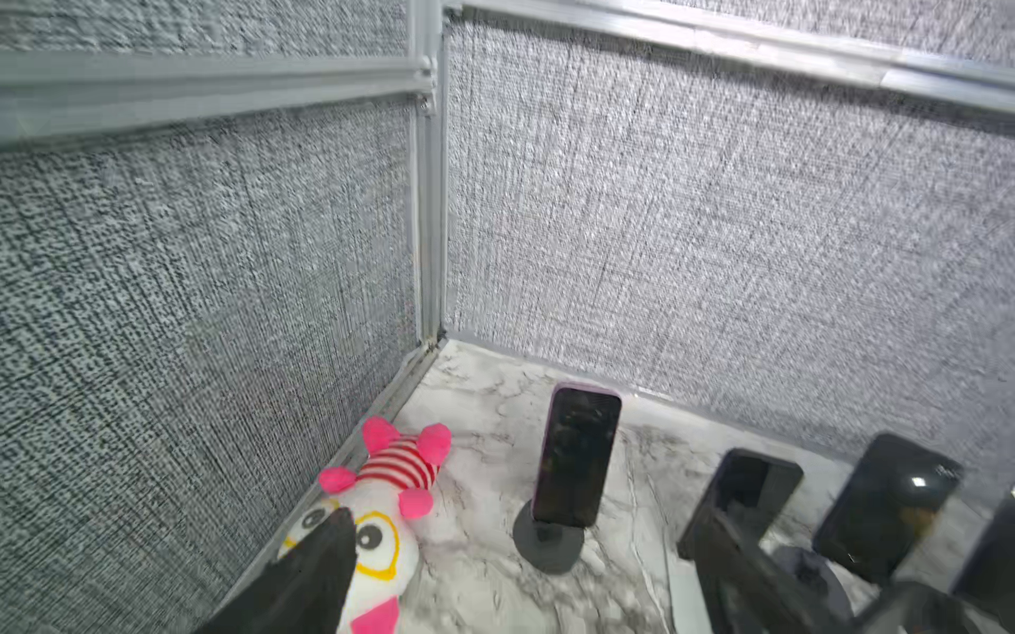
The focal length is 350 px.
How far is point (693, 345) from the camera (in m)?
0.603
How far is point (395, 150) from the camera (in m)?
0.471
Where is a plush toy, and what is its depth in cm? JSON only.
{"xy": [386, 496], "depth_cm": 35.6}
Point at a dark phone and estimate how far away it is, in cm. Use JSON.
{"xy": [756, 481], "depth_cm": 33.8}
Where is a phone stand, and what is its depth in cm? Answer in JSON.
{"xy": [547, 544], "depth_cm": 41.3}
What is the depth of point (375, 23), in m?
0.378
